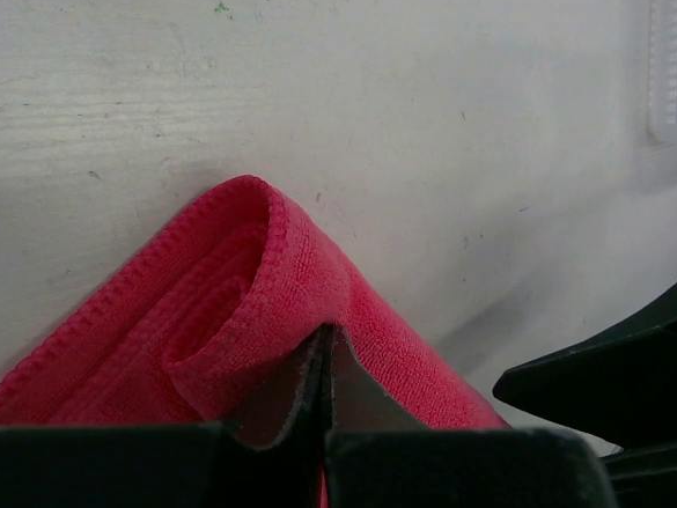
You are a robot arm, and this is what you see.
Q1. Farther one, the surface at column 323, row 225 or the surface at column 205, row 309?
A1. the surface at column 323, row 225

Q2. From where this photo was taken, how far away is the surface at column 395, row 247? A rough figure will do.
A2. 8 inches

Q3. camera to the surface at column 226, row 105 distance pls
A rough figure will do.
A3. 6 inches

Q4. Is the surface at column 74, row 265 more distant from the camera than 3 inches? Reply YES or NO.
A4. YES

